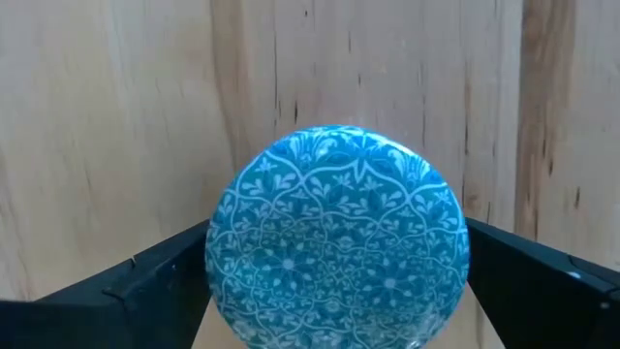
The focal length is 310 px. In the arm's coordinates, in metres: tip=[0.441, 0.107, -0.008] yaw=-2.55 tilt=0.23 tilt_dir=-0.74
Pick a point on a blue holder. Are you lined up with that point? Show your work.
Blue holder: at (337, 237)
Where the gripper would land: (346, 228)
Gap right in the picture: about -0.003 m
Gap up in the picture: about 0.008 m, after correcting for the viewing angle (in raw pixels, the point is below the landing spot)
Picture right, in the arm's axes = (cos(yaw), sin(yaw)) = (cos(-2.55), sin(-2.55)) = (-0.830, -0.558)
Picture up, in the arm's axes = (-sin(yaw), cos(yaw)) = (0.558, -0.830)
Move = gap right * picture right + gap up * picture up = -0.003 * (-0.830, -0.558) + 0.008 * (0.558, -0.830) = (0.007, -0.005) m
Target = tip + move = (0.441, 0.107) + (0.007, -0.005) = (0.448, 0.102) m
Distance to move = sqrt(0.007^2 + (-0.005)^2) = 0.009 m
Lined up (within 0.02 m)? 0.009 < 0.02, so yes
